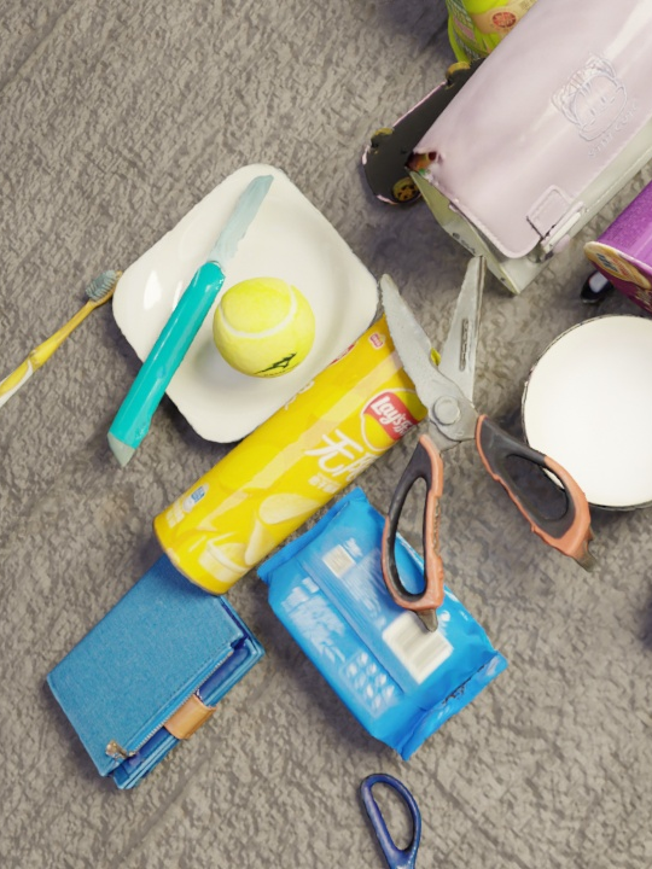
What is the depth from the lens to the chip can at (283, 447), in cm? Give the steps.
Edge pixels: (172, 564), (400, 361)
Physical size across the view ≈ 20.0 cm
Size in pixels = sqrt((400 - 172)^2 + (564 - 361)^2) = 305 px
Focal length ≈ 1110 px
Depth = focal length * physical size / size in pixels = 1110 * 20.0 / 305 = 72.8 cm
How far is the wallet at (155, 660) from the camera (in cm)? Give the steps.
Edge pixels: (226, 601), (84, 747)
Physical size across the view ≈ 13.7 cm
Size in pixels = sqrt((226 - 84)^2 + (747 - 601)^2) = 204 px
Depth = focal length * physical size / size in pixels = 1110 * 13.7 / 204 = 74.5 cm
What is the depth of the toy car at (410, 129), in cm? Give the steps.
Edge pixels: (459, 62), (391, 205)
Physical size across the view ≈ 10.8 cm
Size in pixels = sqrt((459 - 391)^2 + (205 - 62)^2) = 158 px
Depth = focal length * physical size / size in pixels = 1110 * 10.8 / 158 = 75.9 cm
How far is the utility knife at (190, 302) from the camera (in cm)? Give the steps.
Edge pixels: (260, 175), (115, 456)
Physical size across the view ≈ 21.6 cm
Size in pixels = sqrt((260 - 115)^2 + (456 - 175)^2) = 316 px
Depth = focal length * physical size / size in pixels = 1110 * 21.6 / 316 = 75.9 cm
